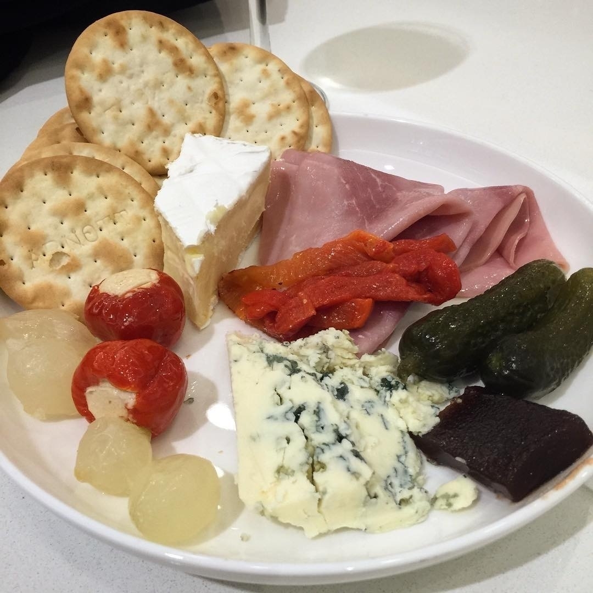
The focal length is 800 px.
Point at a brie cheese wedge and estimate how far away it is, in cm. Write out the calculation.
Location: (210, 214)
Endpoints: (188, 317), (226, 139)
Span in the image = √((226 - 188)² + (317 - 139)²) = 182 px
Real span ≈ 7.2 cm
Distance = focal length × real span / span in the image = 800 × 7.2 / 182 = 31.6 cm
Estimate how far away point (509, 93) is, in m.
0.44
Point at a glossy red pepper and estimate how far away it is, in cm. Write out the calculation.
Location: (341, 282)
Endpoints: (228, 303), (453, 262)
Span in the image = √((453 - 228)² + (303 - 262)²) = 229 px
Real span ≈ 8.8 cm
Distance = focal length × real span / span in the image = 800 × 8.8 / 229 = 30.7 cm
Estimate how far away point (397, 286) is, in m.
0.30
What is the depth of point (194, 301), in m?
0.31
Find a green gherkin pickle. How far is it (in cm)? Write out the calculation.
Location: (478, 324)
Endpoints: (397, 373), (562, 272)
Span in the image = √((562 - 397)² + (373 - 272)²) = 193 px
Real span ≈ 6.8 cm
Distance = focal length × real span / span in the image = 800 × 6.8 / 193 = 28.2 cm
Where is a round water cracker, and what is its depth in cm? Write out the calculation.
Location: (143, 86)
Endpoints: (74, 42), (217, 134)
Span in the image = √((217 - 74)² + (134 - 42)²) = 170 px
Real span ≈ 7.5 cm
Distance = focal length × real span / span in the image = 800 × 7.5 / 170 = 35.3 cm
